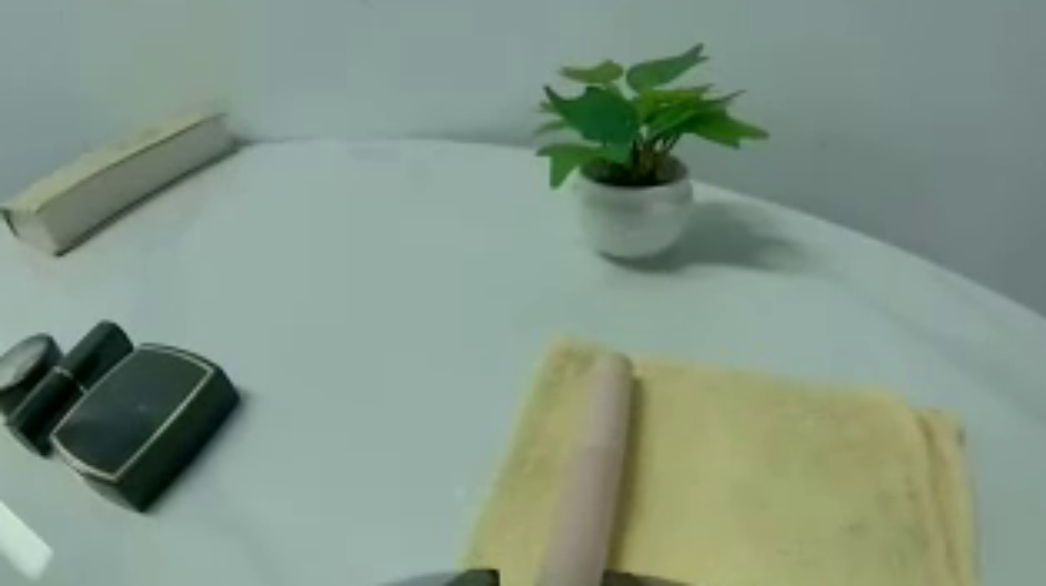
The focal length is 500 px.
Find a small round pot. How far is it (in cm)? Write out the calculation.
Pixel: (631, 224)
Opposite edges: (581, 219), (690, 208)
Size in pixels = √((690 − 581)² + (219 − 208)²) = 110 px
Real size ≈ 5.2 cm
Depth = focal length × real size / size in pixels = 500 × 5.2 / 110 = 23.6 cm
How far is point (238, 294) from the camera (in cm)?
25.6
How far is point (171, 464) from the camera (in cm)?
15.9
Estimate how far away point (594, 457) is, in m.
0.144
